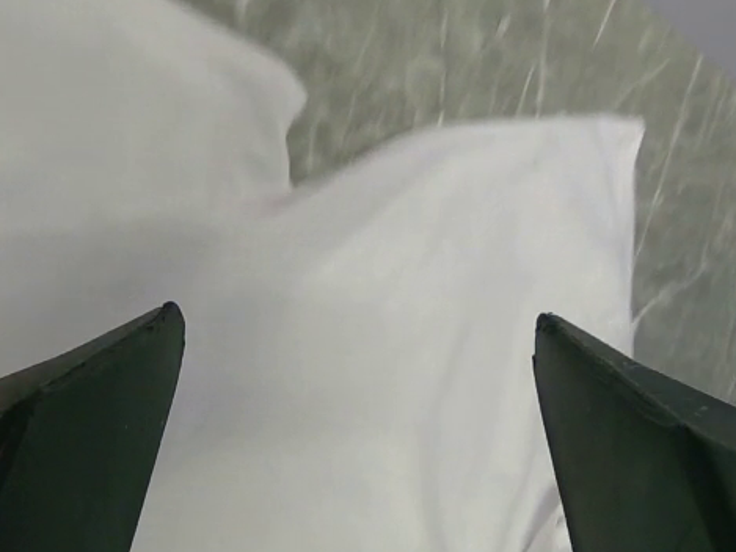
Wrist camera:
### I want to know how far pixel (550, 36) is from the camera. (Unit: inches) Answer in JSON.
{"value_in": 17.2}

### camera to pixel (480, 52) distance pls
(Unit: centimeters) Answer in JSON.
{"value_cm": 39.7}

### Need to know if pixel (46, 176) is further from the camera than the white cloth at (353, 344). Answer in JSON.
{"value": false}

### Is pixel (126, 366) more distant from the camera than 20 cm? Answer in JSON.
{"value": false}

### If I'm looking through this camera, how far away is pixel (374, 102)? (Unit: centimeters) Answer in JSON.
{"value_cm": 35.0}

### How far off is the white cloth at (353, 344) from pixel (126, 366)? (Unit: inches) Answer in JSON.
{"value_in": 9.6}

